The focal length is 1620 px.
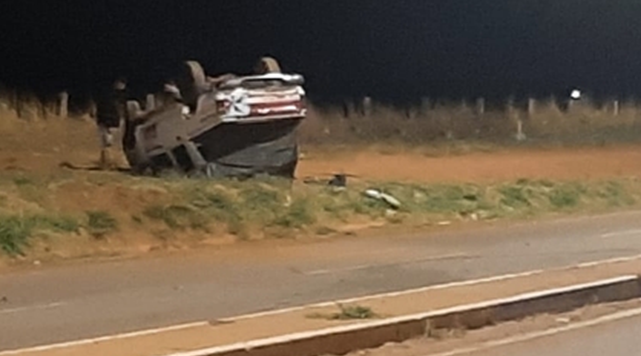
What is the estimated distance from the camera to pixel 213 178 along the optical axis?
26239 millimetres

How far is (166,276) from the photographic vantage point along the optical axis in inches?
729

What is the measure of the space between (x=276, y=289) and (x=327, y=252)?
4.77 m

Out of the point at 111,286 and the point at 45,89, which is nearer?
the point at 111,286

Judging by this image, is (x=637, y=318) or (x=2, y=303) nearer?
(x=637, y=318)

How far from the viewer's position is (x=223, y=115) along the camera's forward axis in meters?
26.3

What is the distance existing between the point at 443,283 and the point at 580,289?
2642mm

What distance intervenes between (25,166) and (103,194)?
5.48 metres

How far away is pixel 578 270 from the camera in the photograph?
1615cm

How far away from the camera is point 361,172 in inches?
1243

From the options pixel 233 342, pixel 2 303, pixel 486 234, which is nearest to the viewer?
pixel 233 342

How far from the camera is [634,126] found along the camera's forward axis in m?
48.5

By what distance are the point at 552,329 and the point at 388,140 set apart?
29017 millimetres

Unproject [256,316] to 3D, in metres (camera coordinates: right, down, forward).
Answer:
(-0.51, 1.11, 12.94)

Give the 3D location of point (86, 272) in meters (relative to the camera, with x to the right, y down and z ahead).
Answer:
(-2.82, 1.14, 19.49)

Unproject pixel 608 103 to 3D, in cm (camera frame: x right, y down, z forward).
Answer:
(978, -253, 5488)

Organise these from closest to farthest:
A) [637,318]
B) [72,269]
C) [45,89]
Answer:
1. [637,318]
2. [72,269]
3. [45,89]

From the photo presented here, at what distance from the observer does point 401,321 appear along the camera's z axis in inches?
477

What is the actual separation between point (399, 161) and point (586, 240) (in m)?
11.6

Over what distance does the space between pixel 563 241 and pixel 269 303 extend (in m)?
8.17

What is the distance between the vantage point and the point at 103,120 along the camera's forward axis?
30.7 meters

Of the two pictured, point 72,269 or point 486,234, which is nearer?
point 72,269

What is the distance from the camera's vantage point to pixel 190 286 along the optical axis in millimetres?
17269
